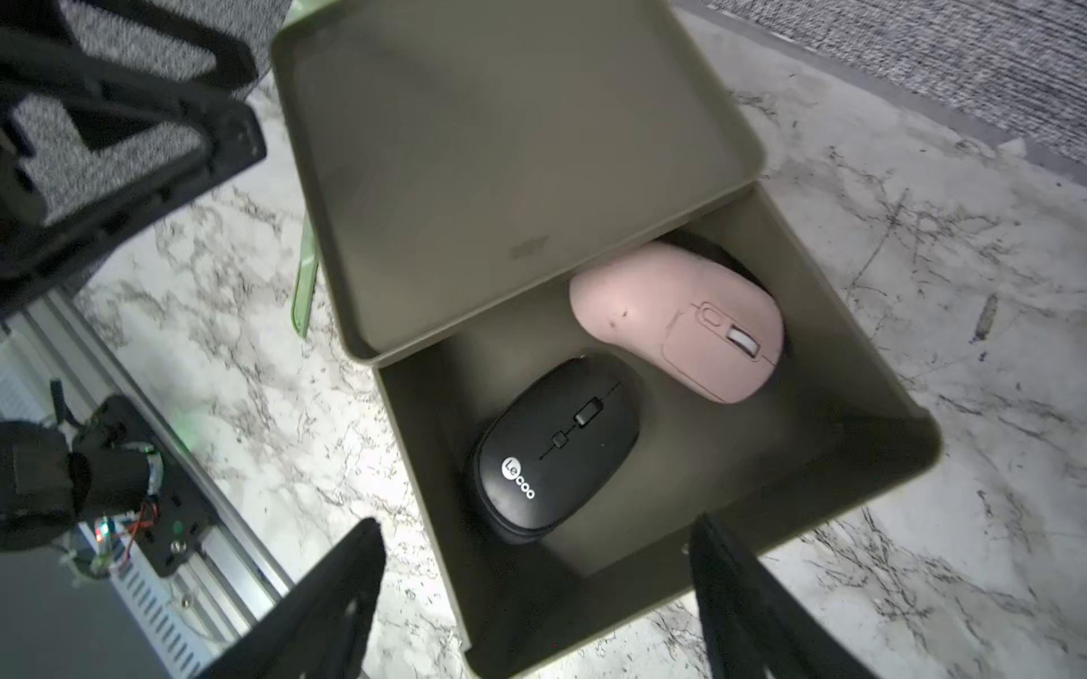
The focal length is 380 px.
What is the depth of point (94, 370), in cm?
43.9
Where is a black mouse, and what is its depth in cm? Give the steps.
Pixel: (560, 439)
Edges: (481, 511), (625, 385)
Size in the image = sqrt((625 - 481)^2 + (511 - 385)^2) = 191 px
Actual size: about 9.0 cm
Depth = focal length * actual size / size in the image = 380 * 9.0 / 191 = 17.9 cm
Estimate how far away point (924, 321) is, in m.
0.33
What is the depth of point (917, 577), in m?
0.29
